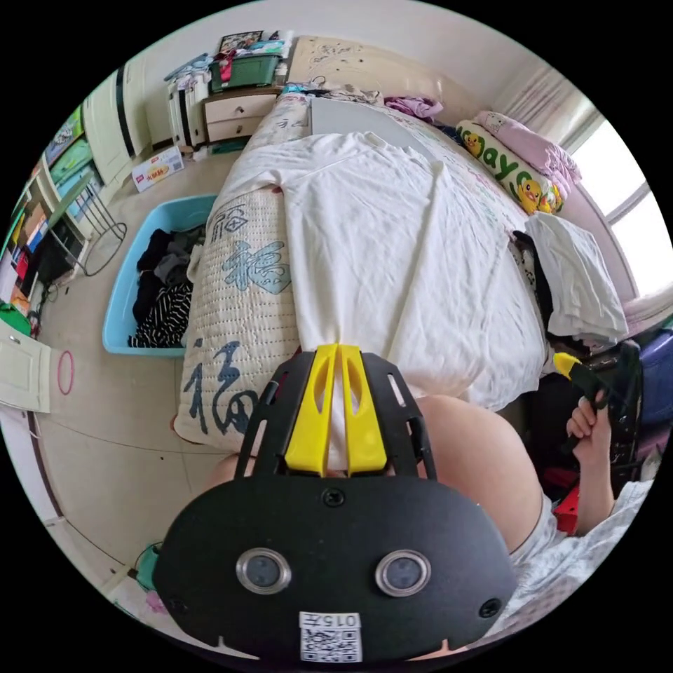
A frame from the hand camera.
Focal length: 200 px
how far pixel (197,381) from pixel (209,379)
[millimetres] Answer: 22 mm
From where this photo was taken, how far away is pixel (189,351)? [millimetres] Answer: 209 mm
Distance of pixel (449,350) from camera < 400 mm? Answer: yes
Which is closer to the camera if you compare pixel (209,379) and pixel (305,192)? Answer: pixel (209,379)
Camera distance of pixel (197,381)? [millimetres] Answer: 191 mm
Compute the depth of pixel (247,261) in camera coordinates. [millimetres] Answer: 232 mm
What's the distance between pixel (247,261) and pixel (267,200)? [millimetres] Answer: 147 mm
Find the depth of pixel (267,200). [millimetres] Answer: 276 mm
